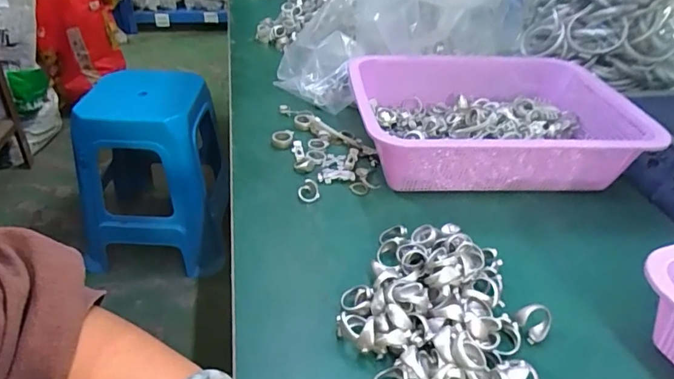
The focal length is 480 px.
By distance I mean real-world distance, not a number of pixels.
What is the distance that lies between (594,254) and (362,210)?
21.9 cm

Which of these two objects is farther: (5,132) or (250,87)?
(5,132)

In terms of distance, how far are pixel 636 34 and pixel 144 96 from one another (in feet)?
3.414

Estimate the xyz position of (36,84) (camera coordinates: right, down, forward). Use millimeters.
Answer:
(-1032, -360, 1559)

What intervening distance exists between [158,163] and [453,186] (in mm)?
1234

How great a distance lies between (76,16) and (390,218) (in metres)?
1.686

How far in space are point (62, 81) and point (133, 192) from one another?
67.9cm

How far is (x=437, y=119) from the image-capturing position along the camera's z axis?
0.593m

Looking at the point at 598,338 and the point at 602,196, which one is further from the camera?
the point at 602,196

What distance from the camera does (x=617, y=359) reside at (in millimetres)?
376

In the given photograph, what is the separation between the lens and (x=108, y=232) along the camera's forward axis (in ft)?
4.092

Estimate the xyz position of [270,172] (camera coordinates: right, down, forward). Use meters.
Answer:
(-0.075, -0.020, 0.535)

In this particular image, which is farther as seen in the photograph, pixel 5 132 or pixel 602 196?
pixel 5 132

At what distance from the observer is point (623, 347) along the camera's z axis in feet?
1.264

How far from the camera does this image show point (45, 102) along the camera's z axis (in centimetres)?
163.5

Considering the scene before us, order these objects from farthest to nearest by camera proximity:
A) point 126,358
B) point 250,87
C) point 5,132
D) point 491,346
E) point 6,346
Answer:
point 5,132, point 250,87, point 491,346, point 126,358, point 6,346

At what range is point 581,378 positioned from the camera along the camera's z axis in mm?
361

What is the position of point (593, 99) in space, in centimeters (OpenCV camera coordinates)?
(30.8, -10.9, 59.4)

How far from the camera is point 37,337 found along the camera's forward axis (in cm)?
24.5

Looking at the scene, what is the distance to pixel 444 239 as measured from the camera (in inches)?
17.08

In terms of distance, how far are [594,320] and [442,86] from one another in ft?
1.106

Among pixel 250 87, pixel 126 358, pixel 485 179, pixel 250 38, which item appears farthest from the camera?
pixel 250 38

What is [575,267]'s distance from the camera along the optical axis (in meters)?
0.451
